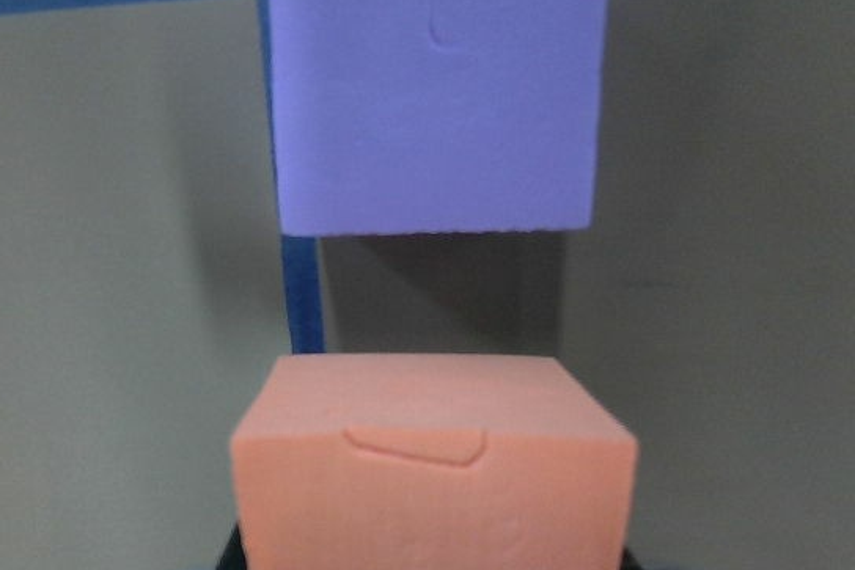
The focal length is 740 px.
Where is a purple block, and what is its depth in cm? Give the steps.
Location: (437, 88)
Edge pixels: (274, 101), (598, 101)
Apparent size = 598 - 274 = 324 px
Actual size ≈ 5.4 cm
Distance = focal length · actual size / apparent size = 740 · 5.4 / 324 = 12.3 cm
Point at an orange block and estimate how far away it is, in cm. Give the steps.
Location: (434, 501)
Edge pixels: (244, 537), (623, 537)
Apparent size = 623 - 244 = 379 px
Actual size ≈ 5.8 cm
Distance = focal length · actual size / apparent size = 740 · 5.8 / 379 = 11.3 cm
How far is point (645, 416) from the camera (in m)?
0.21
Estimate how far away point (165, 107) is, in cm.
19.1
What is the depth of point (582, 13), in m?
0.12
